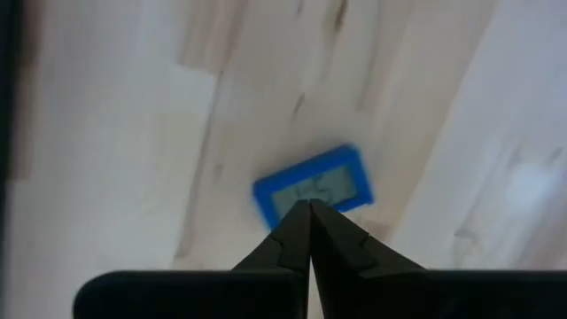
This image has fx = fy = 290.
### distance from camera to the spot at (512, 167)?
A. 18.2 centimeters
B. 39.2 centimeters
A.

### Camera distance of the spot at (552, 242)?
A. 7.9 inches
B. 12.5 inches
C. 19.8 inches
A.

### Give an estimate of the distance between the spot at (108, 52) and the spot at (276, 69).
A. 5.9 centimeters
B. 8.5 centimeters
B.

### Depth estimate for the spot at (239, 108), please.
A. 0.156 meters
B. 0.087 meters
A.

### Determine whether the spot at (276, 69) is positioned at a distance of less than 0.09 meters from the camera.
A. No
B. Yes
A.

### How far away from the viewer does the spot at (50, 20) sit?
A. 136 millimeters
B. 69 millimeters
A.

